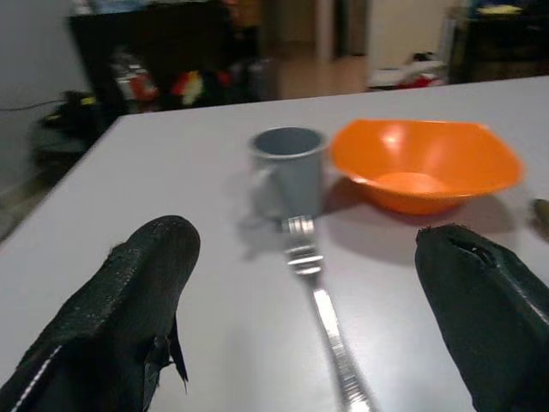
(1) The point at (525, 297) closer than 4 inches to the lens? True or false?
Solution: true
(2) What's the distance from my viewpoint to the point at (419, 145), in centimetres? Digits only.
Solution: 42.2
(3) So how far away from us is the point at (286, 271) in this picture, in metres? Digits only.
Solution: 0.310
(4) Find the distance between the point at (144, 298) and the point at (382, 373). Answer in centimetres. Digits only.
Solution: 20.6
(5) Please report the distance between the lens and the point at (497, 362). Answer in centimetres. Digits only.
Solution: 6.8
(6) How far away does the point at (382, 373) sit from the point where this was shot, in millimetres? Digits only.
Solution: 226
